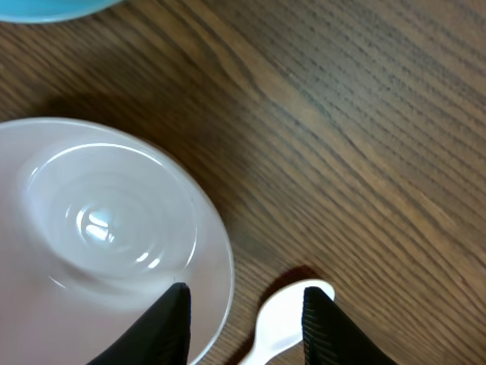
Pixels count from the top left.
### Toward which side edge of the image should the white bowl at <30, 299> be moved to line up with the gripper?
right

### In this image, would the white bowl at <30, 299> be right or left of the white spoon at <279, 332>?
left

### Moving 2 cm along the pointing direction, do the gripper's fingertips overshoot the white bowl at <30, 299>? (Y/N)
N

### Does pushing the gripper 8.7 cm ahead make its fingertips undershoot the white spoon at <279, 332>? (Y/N)
N

